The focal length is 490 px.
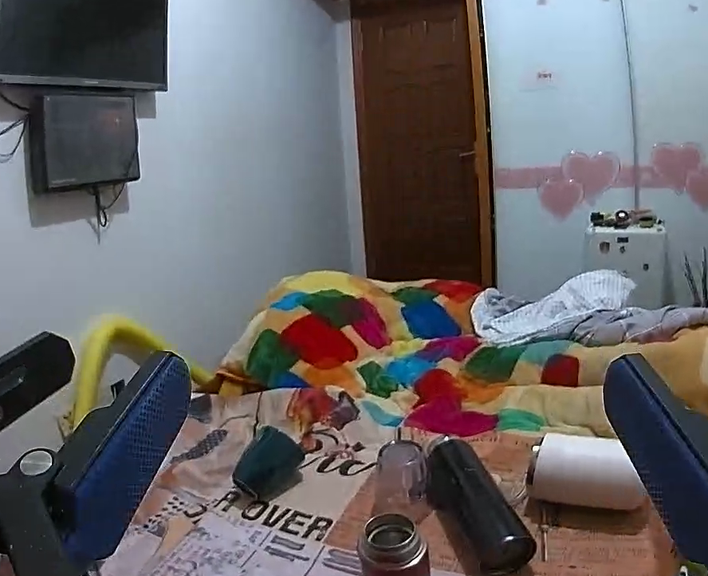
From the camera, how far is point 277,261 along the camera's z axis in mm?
2539

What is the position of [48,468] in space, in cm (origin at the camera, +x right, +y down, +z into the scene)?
(-6.1, 3.8, 8.1)

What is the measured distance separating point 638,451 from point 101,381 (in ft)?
5.576

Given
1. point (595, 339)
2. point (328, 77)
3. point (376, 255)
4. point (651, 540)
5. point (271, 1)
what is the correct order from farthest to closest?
1. point (376, 255)
2. point (328, 77)
3. point (271, 1)
4. point (595, 339)
5. point (651, 540)

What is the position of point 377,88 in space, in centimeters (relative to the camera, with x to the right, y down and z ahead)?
(14.2, -128.4, 301.4)

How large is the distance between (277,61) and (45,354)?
8.466 ft

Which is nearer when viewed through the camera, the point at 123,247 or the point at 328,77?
the point at 123,247

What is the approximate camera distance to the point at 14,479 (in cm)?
7.5

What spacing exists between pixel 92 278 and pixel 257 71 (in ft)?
4.446

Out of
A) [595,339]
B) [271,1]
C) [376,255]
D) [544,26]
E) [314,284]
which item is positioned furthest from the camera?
[376,255]

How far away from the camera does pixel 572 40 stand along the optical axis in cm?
194.3

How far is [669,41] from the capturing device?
1.732m

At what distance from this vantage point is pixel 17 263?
1196 mm

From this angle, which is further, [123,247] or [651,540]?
[123,247]

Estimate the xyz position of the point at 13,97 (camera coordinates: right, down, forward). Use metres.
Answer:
(-1.008, -0.504, 1.106)

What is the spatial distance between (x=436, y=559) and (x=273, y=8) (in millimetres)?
2588

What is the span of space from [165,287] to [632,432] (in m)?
1.861

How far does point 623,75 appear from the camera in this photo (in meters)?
1.887

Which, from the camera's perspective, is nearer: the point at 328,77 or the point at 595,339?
the point at 595,339

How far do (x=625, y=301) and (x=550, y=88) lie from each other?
132.3cm

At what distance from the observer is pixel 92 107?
4.284 ft

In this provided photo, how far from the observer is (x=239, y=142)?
217.1 centimetres

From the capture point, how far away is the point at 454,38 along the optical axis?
271.4 centimetres
